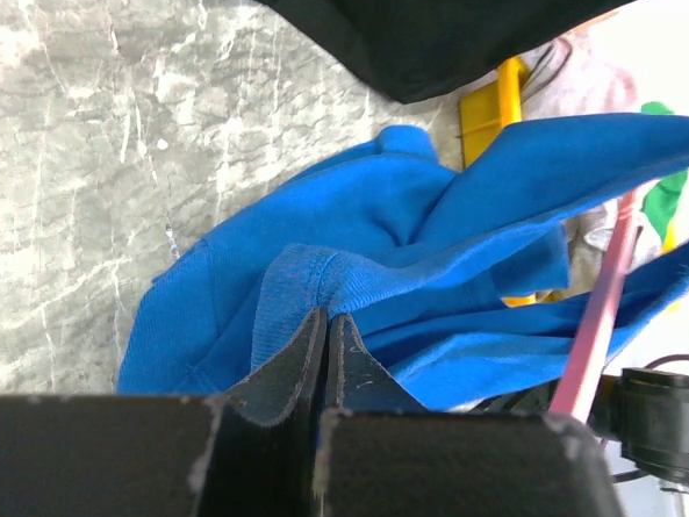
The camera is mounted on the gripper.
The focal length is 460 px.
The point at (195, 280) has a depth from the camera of 22.7 cm.
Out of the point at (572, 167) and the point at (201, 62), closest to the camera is the point at (572, 167).
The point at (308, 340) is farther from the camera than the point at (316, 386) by 2.2 cm.
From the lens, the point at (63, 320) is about 21.3 cm away.
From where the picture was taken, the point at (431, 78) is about 31.1 cm away.
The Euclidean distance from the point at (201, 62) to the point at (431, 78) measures 15.0 cm.
